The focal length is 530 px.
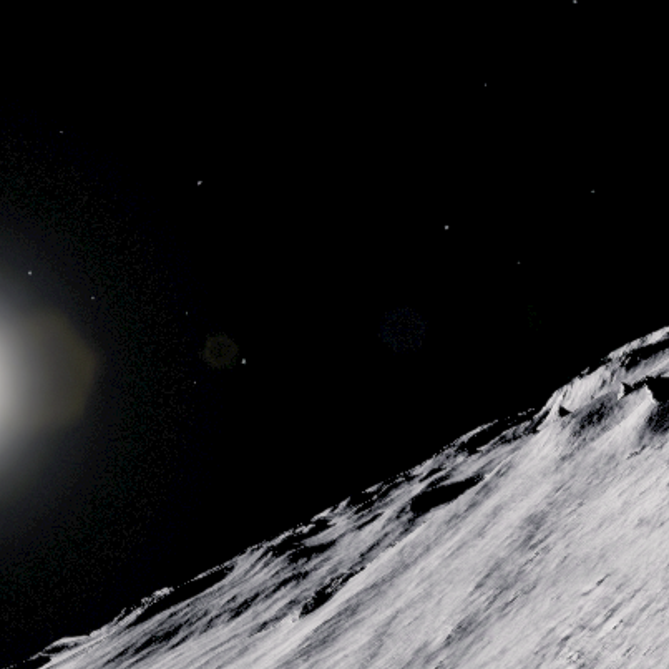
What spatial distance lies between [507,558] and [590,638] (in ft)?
80.8

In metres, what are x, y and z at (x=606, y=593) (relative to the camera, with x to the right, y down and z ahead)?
(15.57, 15.10, 31.63)

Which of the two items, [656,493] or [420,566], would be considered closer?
[656,493]

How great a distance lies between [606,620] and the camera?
93.9 feet

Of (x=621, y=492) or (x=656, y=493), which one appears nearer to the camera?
(x=656, y=493)

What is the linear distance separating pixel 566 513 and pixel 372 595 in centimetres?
3765

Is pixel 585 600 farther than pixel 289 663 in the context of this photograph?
No

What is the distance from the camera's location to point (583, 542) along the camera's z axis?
4250 centimetres

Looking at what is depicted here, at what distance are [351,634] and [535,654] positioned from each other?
3828 centimetres

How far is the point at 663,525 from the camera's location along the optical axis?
35720mm

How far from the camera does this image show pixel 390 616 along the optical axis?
197 feet

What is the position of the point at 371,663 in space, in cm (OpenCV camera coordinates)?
(301, 2905, 4648)

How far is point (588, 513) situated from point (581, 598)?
17.9 m

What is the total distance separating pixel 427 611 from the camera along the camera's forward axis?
170 ft

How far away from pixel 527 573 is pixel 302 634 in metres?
47.7

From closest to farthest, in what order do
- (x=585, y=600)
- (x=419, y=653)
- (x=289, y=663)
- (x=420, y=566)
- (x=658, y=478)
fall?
(x=585, y=600) < (x=419, y=653) < (x=658, y=478) < (x=289, y=663) < (x=420, y=566)

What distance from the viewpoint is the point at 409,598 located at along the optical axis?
208ft

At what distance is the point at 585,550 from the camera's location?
133 ft

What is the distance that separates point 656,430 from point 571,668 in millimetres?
42399

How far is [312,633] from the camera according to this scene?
2936 inches

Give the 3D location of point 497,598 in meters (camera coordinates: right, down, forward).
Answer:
(12.61, 20.96, 42.48)

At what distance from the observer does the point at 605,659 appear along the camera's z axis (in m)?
24.9

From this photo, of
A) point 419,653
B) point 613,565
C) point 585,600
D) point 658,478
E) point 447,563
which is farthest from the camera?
point 447,563
